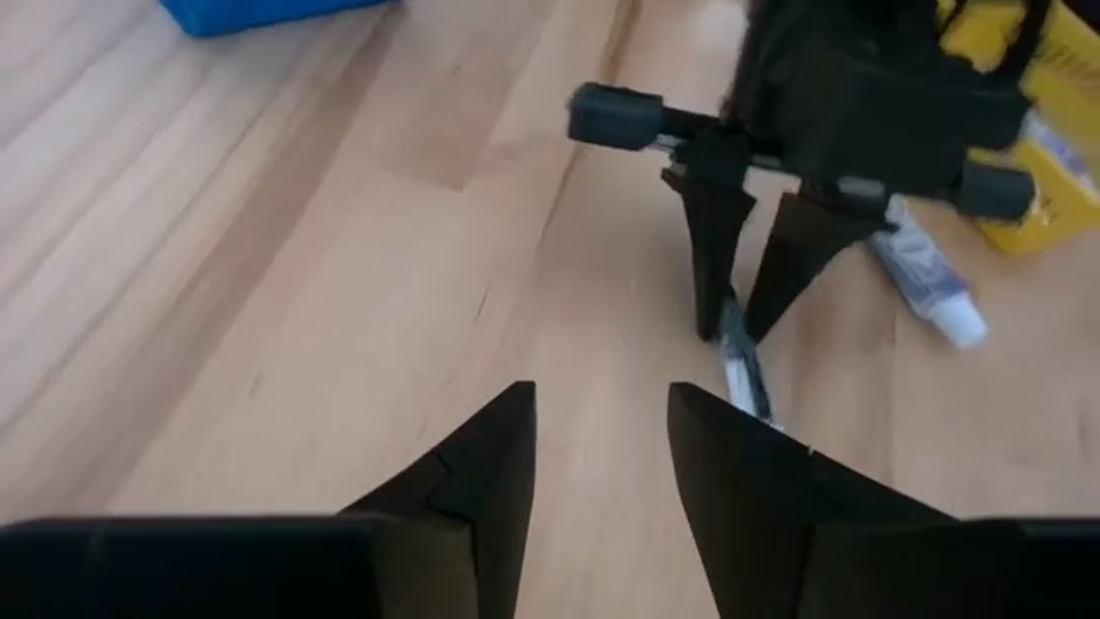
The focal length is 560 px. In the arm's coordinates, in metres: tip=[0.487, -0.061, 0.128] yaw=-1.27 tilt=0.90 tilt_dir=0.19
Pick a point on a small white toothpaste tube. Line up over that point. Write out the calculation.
Small white toothpaste tube: at (934, 289)
Going straight down, the gripper lands at: (537, 530)
Gap right in the picture: about 0.193 m
Gap up in the picture: about 0.113 m
Picture right, in the arm's axes = (cos(yaw), sin(yaw)) = (cos(-1.27), sin(-1.27)) = (0.296, -0.955)
Picture up, in the arm's axes = (-sin(yaw), cos(yaw)) = (0.955, 0.296)
Move = gap right * picture right + gap up * picture up = 0.193 * (0.296, -0.955) + 0.113 * (0.955, 0.296) = (0.165, -0.151) m
New position = tip + move = (0.487, -0.061) + (0.165, -0.151) = (0.652, -0.212) m
Length of the move = sqrt(0.165^2 + (-0.151)^2) = 0.224 m
Lined up to begin with (within 0.02 m)? 0.224 >= 0.02, so no
